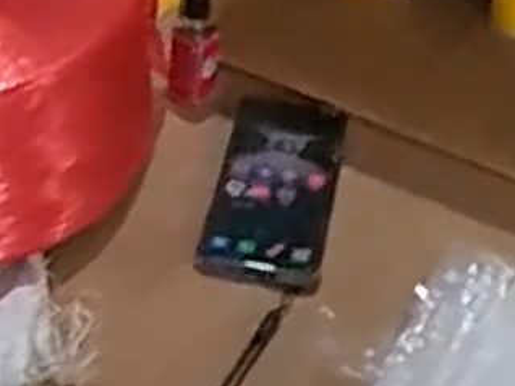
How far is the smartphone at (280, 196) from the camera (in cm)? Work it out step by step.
Edges: (299, 100), (252, 284)
Actual span across the view ≈ 12.3 cm
Span in pixels = √((299 - 252)² + (284 - 100)²) = 190 px
Focal length ≈ 1180 px
Distance from the camera = focal length · actual span / span in pixels = 1180 · 12.3 / 190 = 76.4 cm
